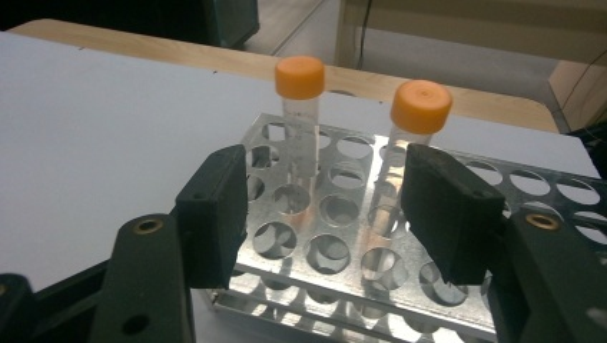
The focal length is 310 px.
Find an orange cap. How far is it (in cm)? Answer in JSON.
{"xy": [299, 69], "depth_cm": 12.5}
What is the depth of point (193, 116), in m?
0.31
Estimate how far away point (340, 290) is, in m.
0.12
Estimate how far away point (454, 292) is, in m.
0.12
